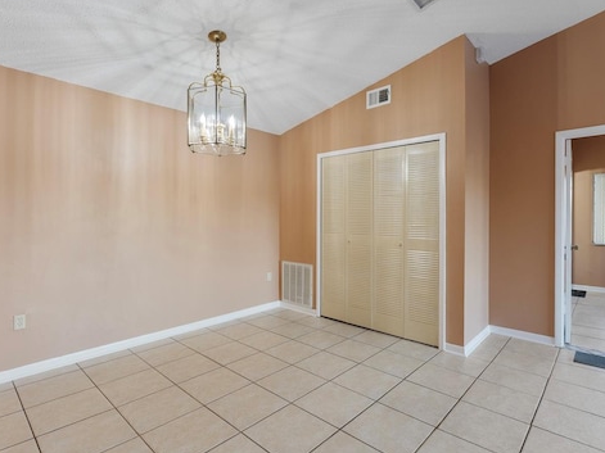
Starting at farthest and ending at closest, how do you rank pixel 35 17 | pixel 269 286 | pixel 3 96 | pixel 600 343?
pixel 269 286
pixel 600 343
pixel 3 96
pixel 35 17

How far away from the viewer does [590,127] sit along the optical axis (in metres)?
3.22

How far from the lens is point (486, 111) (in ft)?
12.3

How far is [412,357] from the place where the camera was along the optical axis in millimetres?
3250

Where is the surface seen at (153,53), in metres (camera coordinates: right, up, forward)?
(-1.26, 1.47, 2.90)

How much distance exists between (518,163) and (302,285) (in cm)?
302

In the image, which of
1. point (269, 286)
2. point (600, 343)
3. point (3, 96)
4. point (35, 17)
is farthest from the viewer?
point (269, 286)

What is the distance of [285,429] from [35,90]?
11.2 feet

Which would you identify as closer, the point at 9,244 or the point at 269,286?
the point at 9,244

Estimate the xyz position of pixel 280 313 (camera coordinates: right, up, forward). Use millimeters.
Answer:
(-293, -1204, 4765)

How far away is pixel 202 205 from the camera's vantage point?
13.6 ft

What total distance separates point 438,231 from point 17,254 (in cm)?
379

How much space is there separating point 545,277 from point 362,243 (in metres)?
1.93

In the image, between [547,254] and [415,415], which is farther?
[547,254]

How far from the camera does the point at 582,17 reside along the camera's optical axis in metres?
3.14

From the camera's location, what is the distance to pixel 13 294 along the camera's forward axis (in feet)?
9.63

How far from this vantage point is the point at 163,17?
246 centimetres

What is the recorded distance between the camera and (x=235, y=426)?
2.26m

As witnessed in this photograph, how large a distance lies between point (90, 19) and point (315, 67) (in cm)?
192

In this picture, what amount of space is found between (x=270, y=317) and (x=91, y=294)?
6.85 feet

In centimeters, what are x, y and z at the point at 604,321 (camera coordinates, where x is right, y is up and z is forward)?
(372, -117, 413)

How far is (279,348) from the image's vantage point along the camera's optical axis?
353 centimetres

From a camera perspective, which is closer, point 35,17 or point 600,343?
point 35,17
